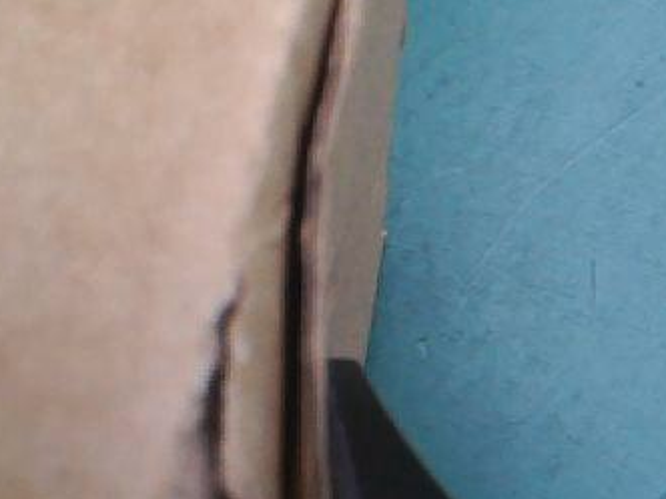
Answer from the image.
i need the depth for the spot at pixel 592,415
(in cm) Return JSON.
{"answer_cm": 25.7}

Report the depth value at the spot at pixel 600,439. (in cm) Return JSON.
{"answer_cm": 25.6}

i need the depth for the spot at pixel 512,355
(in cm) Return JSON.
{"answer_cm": 26.1}

